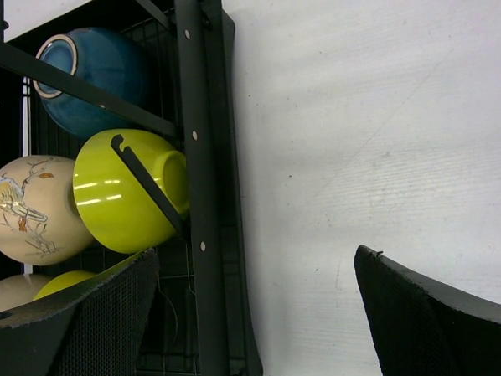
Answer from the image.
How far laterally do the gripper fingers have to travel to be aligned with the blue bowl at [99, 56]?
Left 14.7 cm
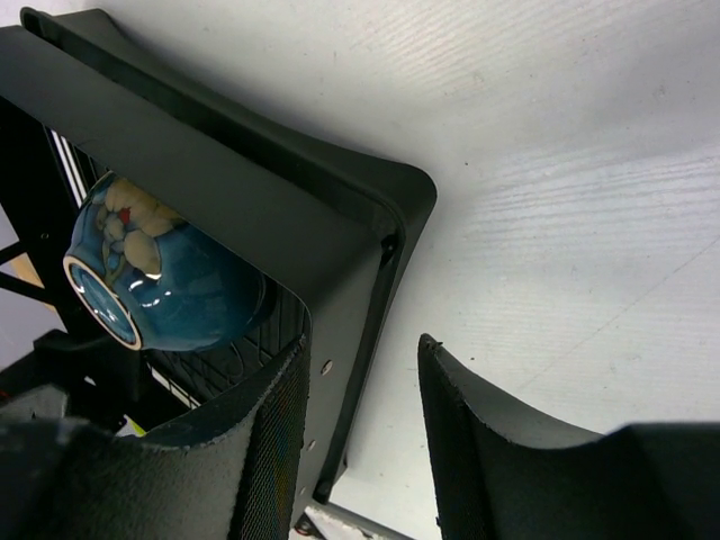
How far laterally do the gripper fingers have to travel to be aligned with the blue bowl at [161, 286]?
Left 10.0 cm
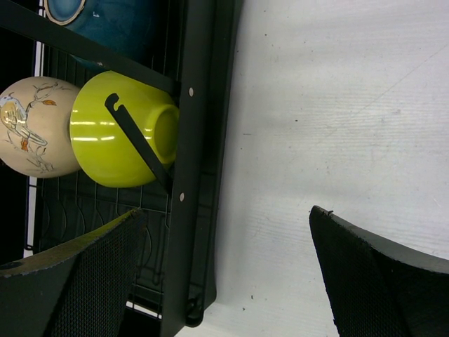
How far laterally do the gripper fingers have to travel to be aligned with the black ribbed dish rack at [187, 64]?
Left 3.4 cm
